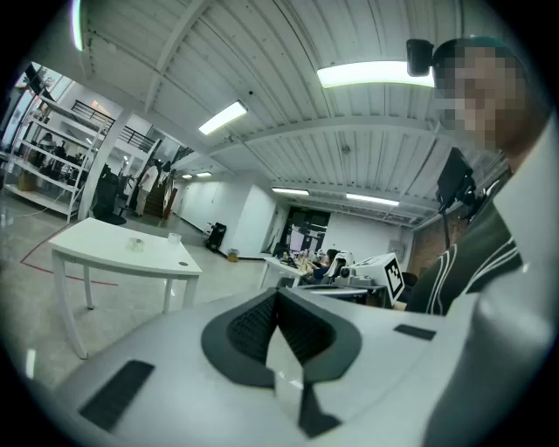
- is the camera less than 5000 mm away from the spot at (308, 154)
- yes
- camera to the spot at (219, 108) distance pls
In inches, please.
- 65 in
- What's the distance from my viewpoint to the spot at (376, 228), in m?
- 3.56 m
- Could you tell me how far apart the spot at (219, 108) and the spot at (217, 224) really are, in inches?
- 116 in
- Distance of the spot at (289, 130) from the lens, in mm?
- 1705 mm
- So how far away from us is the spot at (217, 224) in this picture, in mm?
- 3706 mm
